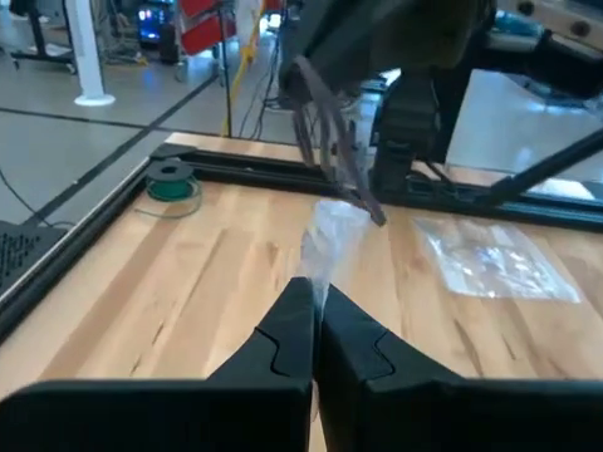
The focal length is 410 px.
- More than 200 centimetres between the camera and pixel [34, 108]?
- Yes
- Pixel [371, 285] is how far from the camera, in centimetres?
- Roughly 46.6 centimetres
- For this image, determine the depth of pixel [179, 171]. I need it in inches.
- Roughly 23.3 inches
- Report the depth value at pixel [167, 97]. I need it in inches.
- Roughly 141.6 inches
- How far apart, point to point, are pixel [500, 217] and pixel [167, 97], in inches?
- Roughly 138.9 inches
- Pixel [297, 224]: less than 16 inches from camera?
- No
